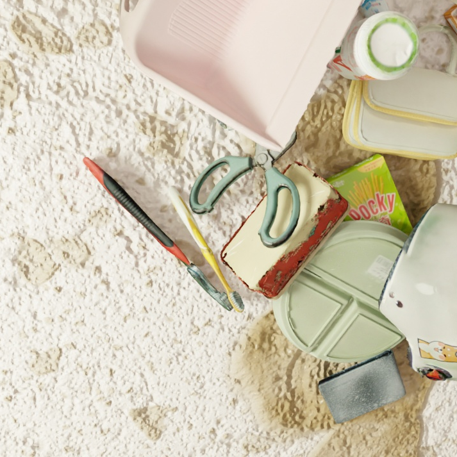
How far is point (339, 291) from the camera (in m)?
0.815
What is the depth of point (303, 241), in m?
0.723
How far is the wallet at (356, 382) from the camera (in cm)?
87.7
